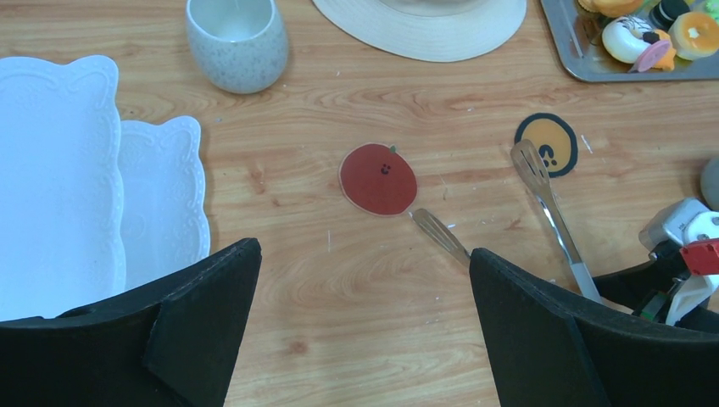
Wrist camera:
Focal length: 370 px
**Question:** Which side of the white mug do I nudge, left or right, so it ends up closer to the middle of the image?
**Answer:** Left

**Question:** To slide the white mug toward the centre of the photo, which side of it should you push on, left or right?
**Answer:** Left

